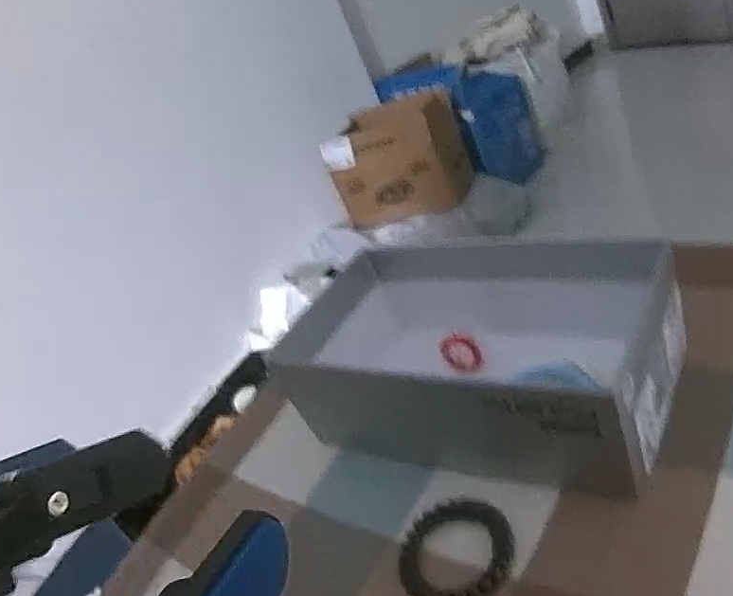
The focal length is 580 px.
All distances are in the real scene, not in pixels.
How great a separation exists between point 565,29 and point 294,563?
7.815 feet

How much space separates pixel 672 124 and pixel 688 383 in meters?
1.474

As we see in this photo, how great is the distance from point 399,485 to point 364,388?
53 mm

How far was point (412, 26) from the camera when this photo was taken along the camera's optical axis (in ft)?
4.975

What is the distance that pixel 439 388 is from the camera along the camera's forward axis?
0.217 meters

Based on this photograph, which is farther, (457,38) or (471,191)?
(457,38)

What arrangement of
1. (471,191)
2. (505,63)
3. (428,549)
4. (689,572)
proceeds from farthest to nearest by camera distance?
1. (505,63)
2. (471,191)
3. (428,549)
4. (689,572)

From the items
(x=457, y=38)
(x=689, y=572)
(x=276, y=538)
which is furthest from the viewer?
(x=457, y=38)

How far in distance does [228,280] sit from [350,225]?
0.306 m

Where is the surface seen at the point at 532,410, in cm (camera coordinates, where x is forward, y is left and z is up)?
(19.5, -5.7, -3.9)

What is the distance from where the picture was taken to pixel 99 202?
3.222 feet

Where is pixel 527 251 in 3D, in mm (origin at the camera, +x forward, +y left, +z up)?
(273, -77, 23)

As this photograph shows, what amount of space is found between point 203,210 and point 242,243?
11.5cm

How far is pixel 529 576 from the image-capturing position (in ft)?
0.632

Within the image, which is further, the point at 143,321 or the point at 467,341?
the point at 143,321

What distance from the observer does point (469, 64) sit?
143.3 centimetres

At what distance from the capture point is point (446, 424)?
0.755ft

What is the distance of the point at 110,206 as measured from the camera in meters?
0.996

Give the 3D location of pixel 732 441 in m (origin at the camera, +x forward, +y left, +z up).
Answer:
(0.194, -0.143, -0.057)

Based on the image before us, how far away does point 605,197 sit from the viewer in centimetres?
123.4

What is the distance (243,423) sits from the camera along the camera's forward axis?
36.3 cm

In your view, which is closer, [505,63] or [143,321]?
[143,321]

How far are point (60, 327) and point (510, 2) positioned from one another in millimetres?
1726
